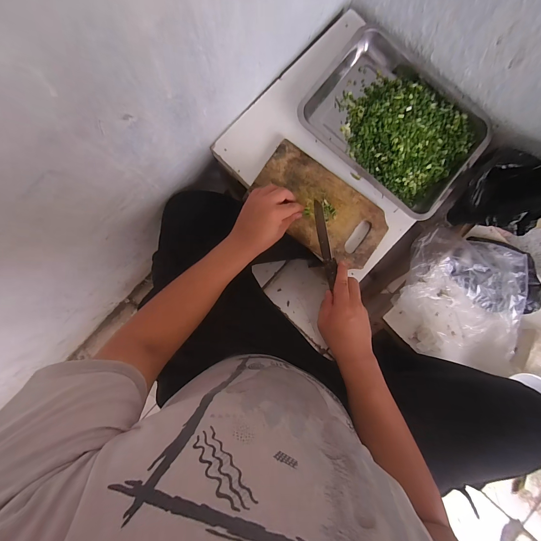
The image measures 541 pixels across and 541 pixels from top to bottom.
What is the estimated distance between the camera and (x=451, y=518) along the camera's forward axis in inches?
39.04

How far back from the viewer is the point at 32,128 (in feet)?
0.828

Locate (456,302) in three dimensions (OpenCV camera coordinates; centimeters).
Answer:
(43.8, 7.6, 66.3)

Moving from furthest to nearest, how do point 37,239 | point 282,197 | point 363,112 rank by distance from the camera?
1. point 363,112
2. point 282,197
3. point 37,239

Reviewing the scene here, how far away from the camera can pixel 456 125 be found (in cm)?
56.3

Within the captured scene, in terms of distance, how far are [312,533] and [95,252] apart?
51.4 centimetres

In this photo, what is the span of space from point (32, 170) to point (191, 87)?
0.227 meters

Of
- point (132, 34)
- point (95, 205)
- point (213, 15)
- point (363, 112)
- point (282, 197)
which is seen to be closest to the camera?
point (132, 34)

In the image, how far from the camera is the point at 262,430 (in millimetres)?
276

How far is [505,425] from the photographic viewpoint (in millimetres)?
520

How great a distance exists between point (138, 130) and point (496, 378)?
74.8cm

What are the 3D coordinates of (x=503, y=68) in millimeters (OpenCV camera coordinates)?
(409, -354, 492)

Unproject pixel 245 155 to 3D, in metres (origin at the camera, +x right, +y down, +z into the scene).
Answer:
(-0.052, -0.236, 0.575)

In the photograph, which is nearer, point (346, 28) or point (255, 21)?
point (255, 21)

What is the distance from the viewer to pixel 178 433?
24.0 cm

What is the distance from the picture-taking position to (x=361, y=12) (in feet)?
1.946

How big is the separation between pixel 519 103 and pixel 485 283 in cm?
36.3

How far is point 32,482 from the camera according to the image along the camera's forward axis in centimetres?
17.7

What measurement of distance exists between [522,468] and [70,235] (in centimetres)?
83.5

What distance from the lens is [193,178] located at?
2.033ft

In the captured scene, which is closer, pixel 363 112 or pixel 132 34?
pixel 132 34

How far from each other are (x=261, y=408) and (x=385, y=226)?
43.4cm

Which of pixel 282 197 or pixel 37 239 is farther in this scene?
pixel 282 197
